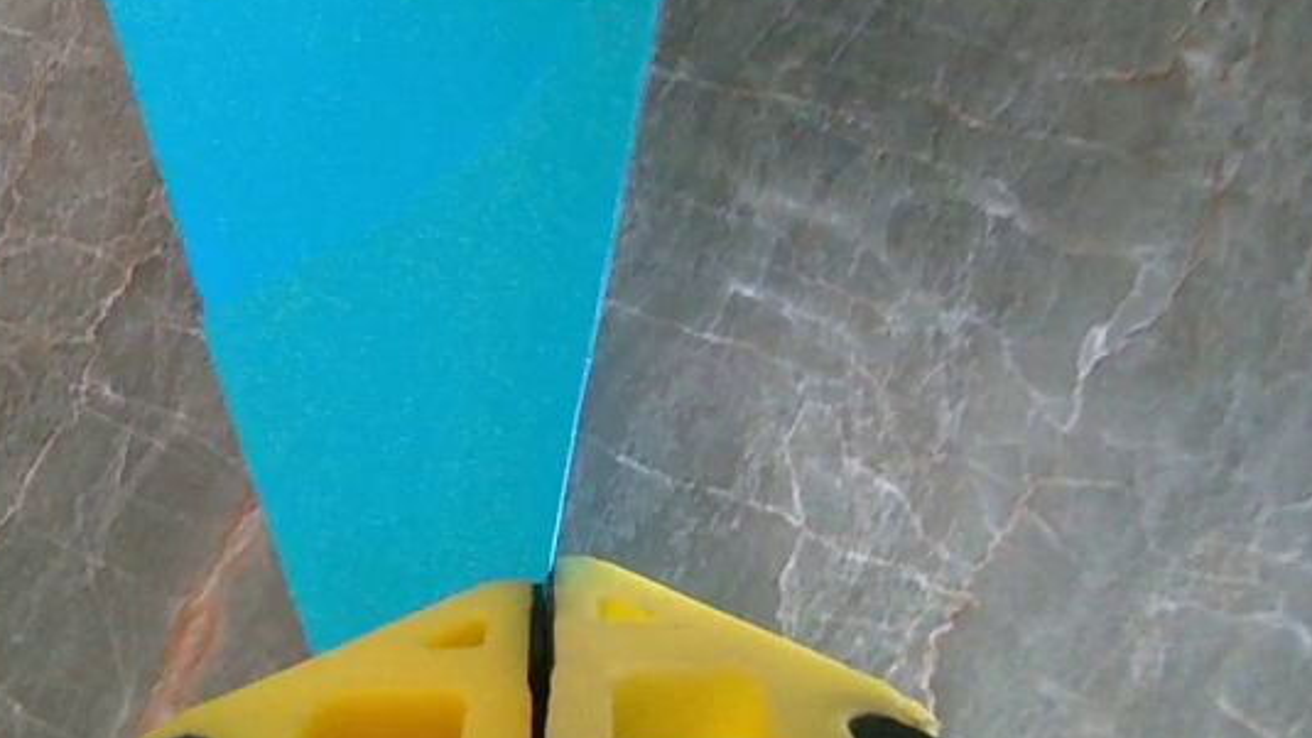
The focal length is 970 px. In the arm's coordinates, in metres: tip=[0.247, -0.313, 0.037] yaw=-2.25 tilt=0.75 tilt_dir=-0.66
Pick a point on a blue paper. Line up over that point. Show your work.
Blue paper: at (373, 280)
Going straight down, the gripper lands at: (563, 604)
Error right in the image ≈ -0.024 m
Error up in the image ≈ 0.040 m
Image right, in the arm's axes = (cos(yaw), sin(yaw)) = (cos(-2.25), sin(-2.25)) = (-0.628, -0.778)
Image up, in the arm's axes = (-sin(yaw), cos(yaw)) = (0.778, -0.628)
Move = error right × image right + error up × image up = -0.024 × (-0.628, -0.778) + 0.040 × (0.778, -0.628) = (0.046, -0.006) m
Target = tip + move = (0.247, -0.313) + (0.046, -0.006) = (0.293, -0.319) m
Length of the move = √(0.046² + (-0.006)²) = 0.046 m
Lined up already (within 0.02 m)? 0.046 ≥ 0.02, so no
